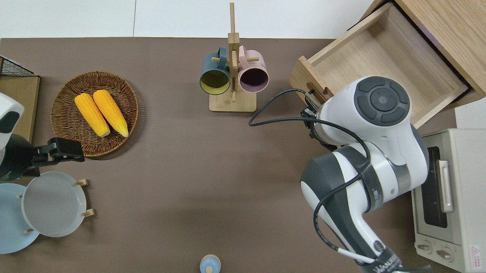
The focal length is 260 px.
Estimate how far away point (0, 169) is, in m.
0.360
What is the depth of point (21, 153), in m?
0.388
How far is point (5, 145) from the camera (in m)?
0.348
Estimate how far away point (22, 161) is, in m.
0.388
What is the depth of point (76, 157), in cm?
49.7
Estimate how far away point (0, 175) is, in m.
0.367
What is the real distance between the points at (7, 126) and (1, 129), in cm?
0.9
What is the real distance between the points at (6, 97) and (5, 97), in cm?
0.1
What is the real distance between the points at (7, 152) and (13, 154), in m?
0.009
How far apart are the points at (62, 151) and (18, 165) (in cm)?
5.8
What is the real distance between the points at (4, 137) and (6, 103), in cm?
4.5
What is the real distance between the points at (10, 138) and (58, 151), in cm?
6.3
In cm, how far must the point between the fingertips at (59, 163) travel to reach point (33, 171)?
4.4
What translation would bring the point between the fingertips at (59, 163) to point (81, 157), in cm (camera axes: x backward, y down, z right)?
1.6, -1.5, 5.3
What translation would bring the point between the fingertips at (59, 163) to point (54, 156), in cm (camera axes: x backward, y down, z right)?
5.9, -2.0, 3.1
